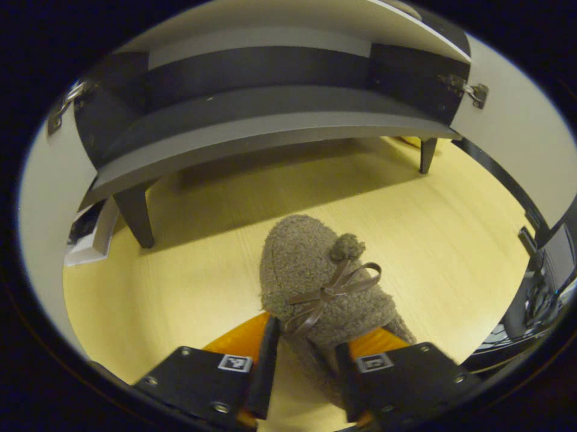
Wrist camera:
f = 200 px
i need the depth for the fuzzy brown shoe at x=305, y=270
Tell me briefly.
Looks like 0.127 m.

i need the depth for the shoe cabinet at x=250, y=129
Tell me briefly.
Looks like 0.125 m.

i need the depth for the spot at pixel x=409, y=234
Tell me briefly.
Looks like 0.202 m.

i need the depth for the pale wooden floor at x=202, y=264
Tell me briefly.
Looks like 0.176 m.

